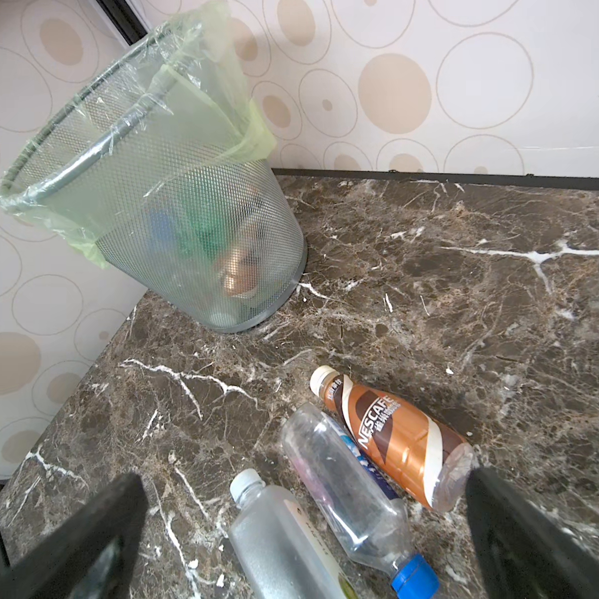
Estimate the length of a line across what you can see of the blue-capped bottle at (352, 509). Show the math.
Real size ≈ 5.7 cm
Edges: (329, 524), (389, 487)
Apparent size = √((389 - 329)² + (524 - 487)²) = 70 px
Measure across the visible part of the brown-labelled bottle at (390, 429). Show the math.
Real size ≈ 5.5 cm
Edges: (368, 456), (412, 405)
Apparent size = √((412 - 368)² + (456 - 405)²) = 67 px
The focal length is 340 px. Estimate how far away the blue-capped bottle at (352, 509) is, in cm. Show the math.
Depth = focal length × real size / apparent size = 340 × 5.7 / 70 = 27.7 cm
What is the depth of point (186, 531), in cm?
37.2
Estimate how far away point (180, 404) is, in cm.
46.9
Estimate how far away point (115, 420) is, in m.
0.512
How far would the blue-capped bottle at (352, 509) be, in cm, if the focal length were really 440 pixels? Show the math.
Depth = focal length × real size / apparent size = 440 × 5.7 / 70 = 35.8 cm
